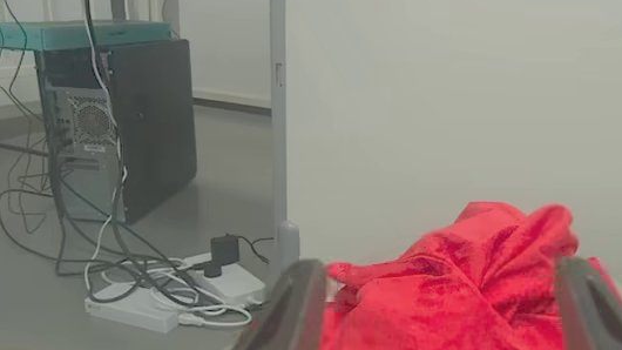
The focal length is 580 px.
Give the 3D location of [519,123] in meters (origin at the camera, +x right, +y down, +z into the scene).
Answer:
(0.283, -0.071, 0.766)

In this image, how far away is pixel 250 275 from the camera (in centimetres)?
129.7

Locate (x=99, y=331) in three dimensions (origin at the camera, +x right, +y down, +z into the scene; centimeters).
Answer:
(-37.1, 28.2, 113.6)

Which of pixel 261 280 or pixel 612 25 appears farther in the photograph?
pixel 261 280

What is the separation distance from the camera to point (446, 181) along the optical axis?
840 mm

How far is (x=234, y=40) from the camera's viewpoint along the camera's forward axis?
3.023 meters

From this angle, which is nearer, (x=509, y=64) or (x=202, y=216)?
(x=509, y=64)

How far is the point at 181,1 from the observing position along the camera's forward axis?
10.240 feet

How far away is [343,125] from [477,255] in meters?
0.583

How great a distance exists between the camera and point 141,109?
1.611 metres

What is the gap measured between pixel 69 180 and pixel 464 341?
1.441 meters

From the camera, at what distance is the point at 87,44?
142.4 cm

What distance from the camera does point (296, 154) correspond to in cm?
95.2

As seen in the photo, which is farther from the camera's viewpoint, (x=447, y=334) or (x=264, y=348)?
(x=447, y=334)

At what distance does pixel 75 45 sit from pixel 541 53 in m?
1.064

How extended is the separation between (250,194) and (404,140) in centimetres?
105.7

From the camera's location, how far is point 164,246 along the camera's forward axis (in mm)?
1517

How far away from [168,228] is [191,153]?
1.247ft

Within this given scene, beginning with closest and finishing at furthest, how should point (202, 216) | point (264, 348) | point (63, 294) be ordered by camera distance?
point (264, 348), point (63, 294), point (202, 216)

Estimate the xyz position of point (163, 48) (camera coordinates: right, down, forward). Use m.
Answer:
(-0.378, -0.332, 1.671)

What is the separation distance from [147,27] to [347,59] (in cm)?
88.4

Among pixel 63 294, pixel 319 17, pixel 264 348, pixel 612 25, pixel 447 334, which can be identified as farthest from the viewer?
pixel 63 294

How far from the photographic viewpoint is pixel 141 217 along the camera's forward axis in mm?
1693
